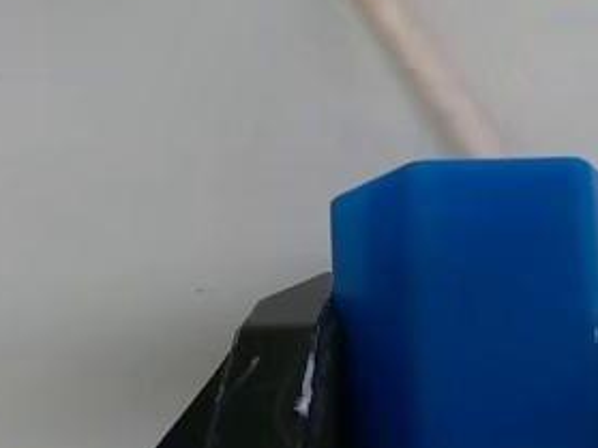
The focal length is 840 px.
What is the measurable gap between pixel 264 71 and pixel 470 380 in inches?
2.36

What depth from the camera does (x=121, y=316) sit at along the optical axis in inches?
4.56

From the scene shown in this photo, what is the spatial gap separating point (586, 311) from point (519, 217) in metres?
0.01

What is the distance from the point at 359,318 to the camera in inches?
3.38

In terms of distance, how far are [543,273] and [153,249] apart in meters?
0.06

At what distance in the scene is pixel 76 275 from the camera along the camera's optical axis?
4.64 inches

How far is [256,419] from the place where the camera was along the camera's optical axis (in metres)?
0.07

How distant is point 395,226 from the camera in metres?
0.08

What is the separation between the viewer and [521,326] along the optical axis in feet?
0.25

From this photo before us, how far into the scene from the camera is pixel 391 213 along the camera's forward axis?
3.22 inches

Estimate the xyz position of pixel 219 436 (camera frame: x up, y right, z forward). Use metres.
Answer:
(-0.017, -0.006, 0.068)

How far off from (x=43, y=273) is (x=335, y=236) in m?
0.05

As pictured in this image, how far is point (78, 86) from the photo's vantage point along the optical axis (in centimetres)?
12.3

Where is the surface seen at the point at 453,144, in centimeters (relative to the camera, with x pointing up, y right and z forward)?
(1.1, 2.1, 11.2)

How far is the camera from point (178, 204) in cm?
11.8

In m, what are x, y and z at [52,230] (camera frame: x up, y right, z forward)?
(-0.001, -0.033, 0.120)

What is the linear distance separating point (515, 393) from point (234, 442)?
1.04 inches

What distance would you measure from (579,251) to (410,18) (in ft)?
0.17
